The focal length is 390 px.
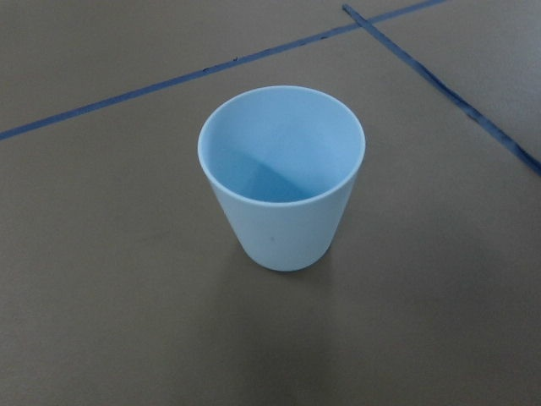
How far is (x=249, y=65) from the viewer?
359 millimetres

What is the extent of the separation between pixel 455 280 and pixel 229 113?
0.519ft

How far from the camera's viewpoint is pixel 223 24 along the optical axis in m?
0.402

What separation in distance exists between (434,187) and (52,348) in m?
0.254

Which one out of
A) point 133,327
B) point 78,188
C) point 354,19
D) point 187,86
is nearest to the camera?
point 133,327

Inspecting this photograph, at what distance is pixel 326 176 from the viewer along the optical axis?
230 millimetres

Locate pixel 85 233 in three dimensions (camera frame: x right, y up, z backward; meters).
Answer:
(-0.123, -0.019, -0.260)

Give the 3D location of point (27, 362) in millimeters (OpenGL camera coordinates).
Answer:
(-133, -86, -213)

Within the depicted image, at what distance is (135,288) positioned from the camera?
235 millimetres

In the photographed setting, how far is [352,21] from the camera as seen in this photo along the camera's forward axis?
15.51 inches

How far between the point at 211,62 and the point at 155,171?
5.32 inches

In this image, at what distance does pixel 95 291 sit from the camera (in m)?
0.236

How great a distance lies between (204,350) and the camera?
212mm

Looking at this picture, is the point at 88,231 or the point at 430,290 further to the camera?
the point at 88,231

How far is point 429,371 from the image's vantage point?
19.9 centimetres

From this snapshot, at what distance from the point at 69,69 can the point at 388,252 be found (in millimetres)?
332

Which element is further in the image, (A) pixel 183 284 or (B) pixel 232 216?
(A) pixel 183 284

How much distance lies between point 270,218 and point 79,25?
37.2 centimetres

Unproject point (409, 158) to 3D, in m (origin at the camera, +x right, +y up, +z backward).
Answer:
(0.100, 0.034, -0.283)

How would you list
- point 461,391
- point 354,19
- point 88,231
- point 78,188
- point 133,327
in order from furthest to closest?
1. point 354,19
2. point 78,188
3. point 88,231
4. point 133,327
5. point 461,391

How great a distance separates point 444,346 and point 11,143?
342mm

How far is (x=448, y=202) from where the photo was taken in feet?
0.847

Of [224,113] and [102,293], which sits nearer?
[224,113]
